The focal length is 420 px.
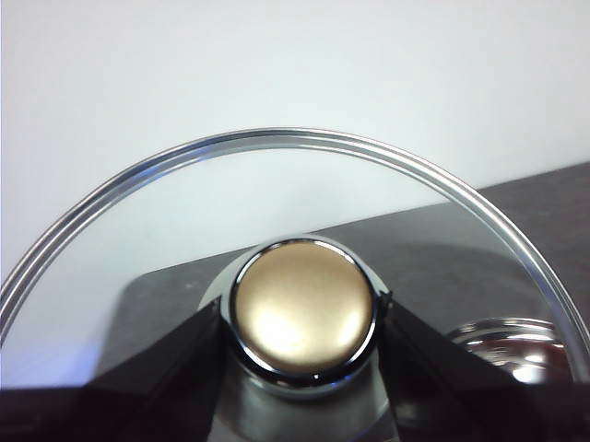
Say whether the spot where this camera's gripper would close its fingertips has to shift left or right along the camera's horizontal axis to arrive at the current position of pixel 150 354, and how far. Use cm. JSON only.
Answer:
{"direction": "left", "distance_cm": 3.3}

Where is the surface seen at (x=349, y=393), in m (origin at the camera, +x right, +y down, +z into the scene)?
(0.013, 0.046, 0.113)

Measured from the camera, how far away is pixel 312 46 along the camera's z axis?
0.697 metres

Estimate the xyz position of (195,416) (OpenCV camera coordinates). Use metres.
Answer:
(-0.026, 0.047, 0.101)

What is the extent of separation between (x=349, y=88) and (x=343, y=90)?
0.012m

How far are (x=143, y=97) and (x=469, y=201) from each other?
64.3cm

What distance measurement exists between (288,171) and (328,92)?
16.7cm

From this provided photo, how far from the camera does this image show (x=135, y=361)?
0.089m

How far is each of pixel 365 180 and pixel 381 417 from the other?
74.3cm

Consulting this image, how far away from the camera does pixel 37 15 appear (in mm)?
630

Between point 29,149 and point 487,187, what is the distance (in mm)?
880

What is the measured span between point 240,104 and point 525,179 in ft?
2.042

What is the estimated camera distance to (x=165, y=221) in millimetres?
822

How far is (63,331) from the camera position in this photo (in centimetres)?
86.0

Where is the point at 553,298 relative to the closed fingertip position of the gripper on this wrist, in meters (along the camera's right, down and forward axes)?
(0.097, 0.003, 0.029)

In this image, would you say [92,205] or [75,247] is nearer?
[92,205]

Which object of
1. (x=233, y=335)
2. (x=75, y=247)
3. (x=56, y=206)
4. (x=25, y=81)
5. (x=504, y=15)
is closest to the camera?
(x=233, y=335)

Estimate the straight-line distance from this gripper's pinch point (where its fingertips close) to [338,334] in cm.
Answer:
3.4

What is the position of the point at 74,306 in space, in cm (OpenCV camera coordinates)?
(-47.1, 17.5, 87.0)

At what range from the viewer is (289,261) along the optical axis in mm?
113

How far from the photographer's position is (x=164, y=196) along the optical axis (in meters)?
0.793

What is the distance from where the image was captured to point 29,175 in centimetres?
72.7

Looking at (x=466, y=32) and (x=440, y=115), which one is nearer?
(x=466, y=32)

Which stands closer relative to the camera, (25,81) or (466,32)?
(25,81)

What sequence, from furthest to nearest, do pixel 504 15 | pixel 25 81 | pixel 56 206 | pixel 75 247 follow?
1. pixel 75 247
2. pixel 56 206
3. pixel 504 15
4. pixel 25 81

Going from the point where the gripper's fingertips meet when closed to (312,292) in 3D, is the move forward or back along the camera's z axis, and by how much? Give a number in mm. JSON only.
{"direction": "back", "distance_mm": 25}

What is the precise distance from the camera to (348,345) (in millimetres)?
99
